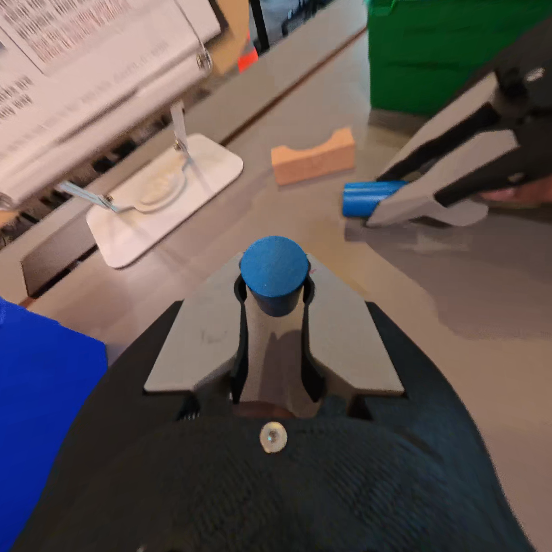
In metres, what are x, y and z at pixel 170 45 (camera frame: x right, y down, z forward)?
(-0.086, -0.188, 0.189)

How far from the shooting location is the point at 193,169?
1.136 ft

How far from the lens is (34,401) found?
5.76 inches

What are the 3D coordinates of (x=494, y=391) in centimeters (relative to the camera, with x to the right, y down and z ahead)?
(13.8, 7.3, 14.6)

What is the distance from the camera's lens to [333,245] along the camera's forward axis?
0.746ft

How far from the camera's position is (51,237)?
0.368 m

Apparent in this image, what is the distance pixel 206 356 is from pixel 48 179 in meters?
0.210

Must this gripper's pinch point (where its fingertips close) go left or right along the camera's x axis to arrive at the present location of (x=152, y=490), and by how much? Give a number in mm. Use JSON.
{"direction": "left", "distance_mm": 22}

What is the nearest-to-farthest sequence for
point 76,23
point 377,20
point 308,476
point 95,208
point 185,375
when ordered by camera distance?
point 308,476 < point 185,375 < point 76,23 < point 377,20 < point 95,208

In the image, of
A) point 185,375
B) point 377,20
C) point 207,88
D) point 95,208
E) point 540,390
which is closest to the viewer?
point 185,375

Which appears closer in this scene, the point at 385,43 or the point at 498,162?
the point at 498,162

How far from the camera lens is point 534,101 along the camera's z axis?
0.366 feet

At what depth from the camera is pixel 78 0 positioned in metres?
0.158

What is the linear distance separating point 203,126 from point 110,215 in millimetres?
219

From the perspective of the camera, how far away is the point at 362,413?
6.1 cm

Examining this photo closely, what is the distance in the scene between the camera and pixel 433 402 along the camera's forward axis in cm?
6.0

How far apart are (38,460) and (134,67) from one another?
276 millimetres

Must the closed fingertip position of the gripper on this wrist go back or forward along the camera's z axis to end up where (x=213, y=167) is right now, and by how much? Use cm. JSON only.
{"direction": "forward", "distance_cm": 18.3}

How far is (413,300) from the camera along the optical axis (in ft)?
0.605

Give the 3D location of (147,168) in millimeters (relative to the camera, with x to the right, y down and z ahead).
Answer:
(-212, -178, 381)

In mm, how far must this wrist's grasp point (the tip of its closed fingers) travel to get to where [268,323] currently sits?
79

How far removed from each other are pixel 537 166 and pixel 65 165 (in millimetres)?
293

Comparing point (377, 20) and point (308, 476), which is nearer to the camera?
point (308, 476)

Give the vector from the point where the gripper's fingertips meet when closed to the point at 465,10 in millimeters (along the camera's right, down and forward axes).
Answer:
(155, -201, 36)

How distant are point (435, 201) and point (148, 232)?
1.022 ft

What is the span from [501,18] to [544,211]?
0.506ft

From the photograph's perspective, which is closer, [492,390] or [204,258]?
[492,390]
